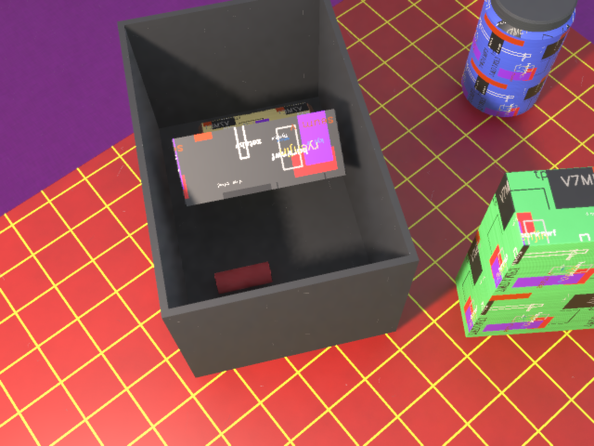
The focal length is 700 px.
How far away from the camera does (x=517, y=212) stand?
51.2 centimetres

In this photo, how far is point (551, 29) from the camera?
0.679m

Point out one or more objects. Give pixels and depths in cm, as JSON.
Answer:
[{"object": "box", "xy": [259, 157], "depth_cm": 62.2}, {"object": "cylinder", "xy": [243, 278], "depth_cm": 69.4}]

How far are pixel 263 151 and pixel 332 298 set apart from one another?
0.484 feet

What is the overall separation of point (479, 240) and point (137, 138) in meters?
0.307

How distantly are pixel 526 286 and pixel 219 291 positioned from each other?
0.292 metres

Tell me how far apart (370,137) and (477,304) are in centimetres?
18.2

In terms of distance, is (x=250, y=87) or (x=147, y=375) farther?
(x=250, y=87)

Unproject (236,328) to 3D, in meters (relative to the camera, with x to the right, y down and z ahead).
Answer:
(-0.050, 0.087, 0.578)

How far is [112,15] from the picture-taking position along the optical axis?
2.126 metres

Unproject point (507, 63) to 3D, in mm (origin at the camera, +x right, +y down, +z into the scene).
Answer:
(216, -164, 721)

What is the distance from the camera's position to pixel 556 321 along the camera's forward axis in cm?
65.8

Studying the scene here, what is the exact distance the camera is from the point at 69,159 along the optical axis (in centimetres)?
189.1

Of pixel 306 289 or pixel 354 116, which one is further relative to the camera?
pixel 354 116

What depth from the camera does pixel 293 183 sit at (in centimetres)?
62.9

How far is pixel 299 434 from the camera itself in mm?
646

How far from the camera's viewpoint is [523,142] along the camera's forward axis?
0.788 meters
